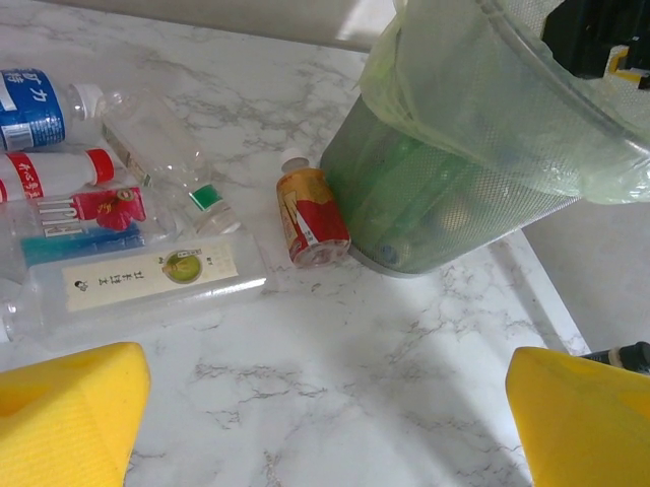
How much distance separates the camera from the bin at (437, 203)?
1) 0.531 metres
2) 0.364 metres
2
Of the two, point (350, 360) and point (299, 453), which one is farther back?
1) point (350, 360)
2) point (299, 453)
1
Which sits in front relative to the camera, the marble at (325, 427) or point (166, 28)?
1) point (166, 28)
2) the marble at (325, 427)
2
